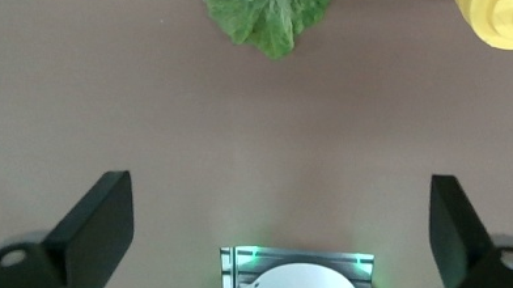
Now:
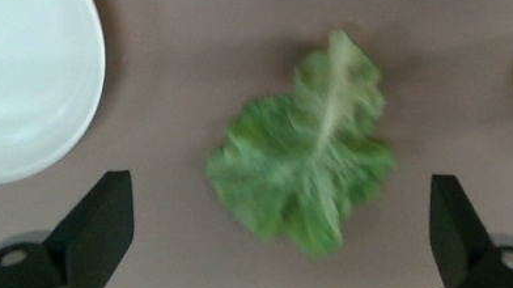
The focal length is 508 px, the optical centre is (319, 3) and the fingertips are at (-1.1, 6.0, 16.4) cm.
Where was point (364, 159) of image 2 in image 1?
out of view
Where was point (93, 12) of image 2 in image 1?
out of view
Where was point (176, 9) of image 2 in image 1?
out of view
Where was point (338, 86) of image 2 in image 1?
out of view
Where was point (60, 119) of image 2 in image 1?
out of view
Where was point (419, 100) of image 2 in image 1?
out of view
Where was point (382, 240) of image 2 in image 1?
[324, 55]
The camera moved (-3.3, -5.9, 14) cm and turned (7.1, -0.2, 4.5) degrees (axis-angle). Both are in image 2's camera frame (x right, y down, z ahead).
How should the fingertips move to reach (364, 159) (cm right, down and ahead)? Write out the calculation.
In image 1: out of view, so can't triangulate
Depth by eye ≈ 33.9 cm
Right of the camera = (x - centre x) × depth / focal length = (364 - 319) × 33.9 / 508 = 3.0 cm
Down from the camera = (y - centre y) × depth / focal length = (159 - 3) × 33.9 / 508 = 10.4 cm
From the fingertips = (right, down, depth) - fingertips = (3.0, 10.4, 33.9) - (-1.1, 6.0, 16.4) = (4.1, 4.4, 17.5) cm
Would closing now pinch that exact spot? no
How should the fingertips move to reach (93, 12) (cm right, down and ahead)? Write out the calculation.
In image 1: out of view, so can't triangulate
Depth by eye ≈ 30.7 cm
Right of the camera ≈ -13.8 cm
Down from the camera ≈ 0.6 cm
From the fingertips = (right, down, depth) - fingertips = (-13.8, 0.6, 30.7) - (-1.1, 6.0, 16.4) = (-12.7, -5.4, 14.3) cm
Would closing now pinch that exact spot? no
